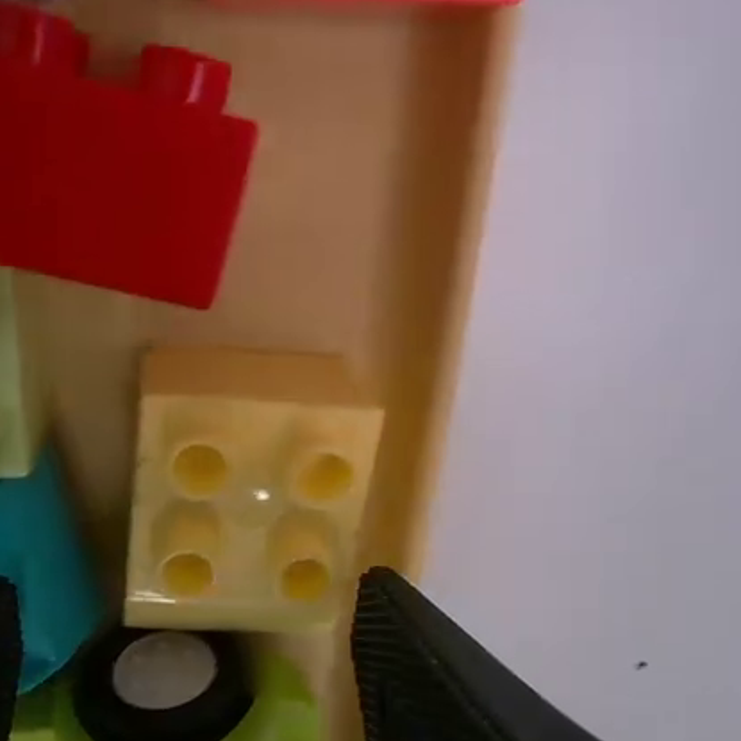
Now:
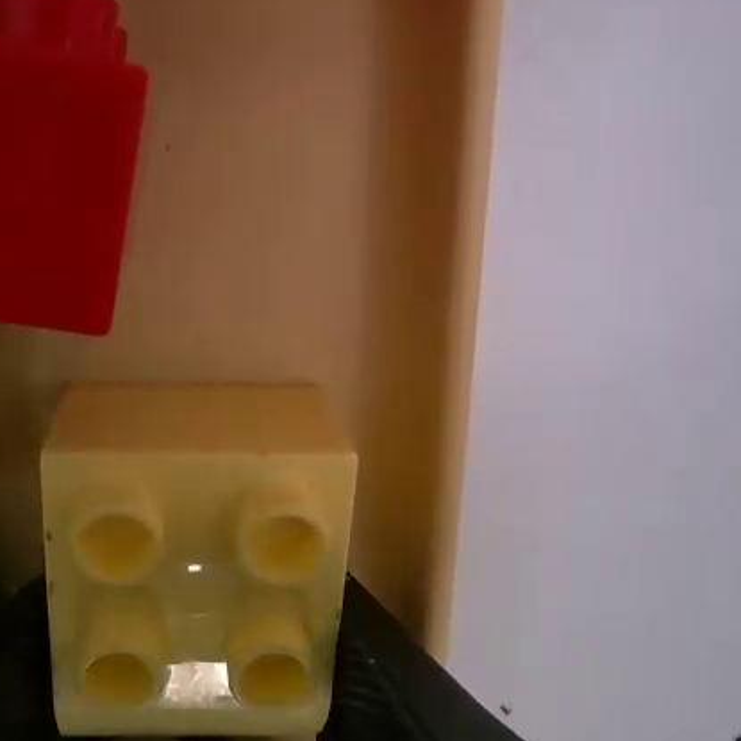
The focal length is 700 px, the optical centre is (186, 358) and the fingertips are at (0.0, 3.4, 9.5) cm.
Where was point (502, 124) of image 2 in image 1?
[502, 165]
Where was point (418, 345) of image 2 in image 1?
[422, 333]
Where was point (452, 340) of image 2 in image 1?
[449, 330]
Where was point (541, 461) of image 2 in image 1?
[512, 434]
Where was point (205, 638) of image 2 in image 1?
[251, 548]
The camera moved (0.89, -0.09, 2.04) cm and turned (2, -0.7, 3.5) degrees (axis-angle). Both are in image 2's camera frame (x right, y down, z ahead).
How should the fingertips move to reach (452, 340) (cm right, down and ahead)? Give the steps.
Same point in image 1: (449, 330)
Lens distortion: small
With the camera's turn undone = (449, 330) rotated by (-2, 0.7, -3.5) degrees = (457, 338)
Shift in x = 457 - 452 = 5 px, too small to triangulate
Depth ≈ 8.5 cm
Right of the camera = (x - centre x) · depth / focal length = (452 - 186) · 8.5 / 700 = 3.2 cm
Down from the camera = (y - centre y) · depth / focal length = (340 - 358) · 8.5 / 700 = -0.2 cm
Offset = (right, down, depth) - fingertips = (3.2, -0.2, 8.5) - (0.0, 3.4, 9.5) = (3.2, -3.6, -1.0) cm
Is that point where the fingertips would close? no
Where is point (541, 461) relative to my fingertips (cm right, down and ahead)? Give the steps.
Same point in image 1: (512, 434)
Lens distortion: small
With the camera's turn undone = (512, 434) rotated by (-2, 0.7, -3.5) degrees = (529, 439)
Shift in y = 439 - 461 = -22 px
Pixels from centre = 439 - 358 = 81 px
Depth = (focal length · move down - pixels from centre · move ahead) / shift = (700 · (-0.09) - 81 · 2.04) / (-22) = (-63 - 165.24) / (-22) = -228.24 / (-22) = 10.4 cm
Right of the camera = (x - centre x) · depth / focal length = (541 - 186) · 10.4 / 700 = 5.3 cm
Down from the camera = (y - centre y) · depth / focal length = (461 - 358) · 10.4 / 700 = 1.5 cm
Offset = (right, down, depth) - fingertips = (5.3, 1.5, 10.4) - (0.0, 3.4, 9.5) = (5.3, -1.9, 0.9) cm
Is that point where the fingertips would close? no
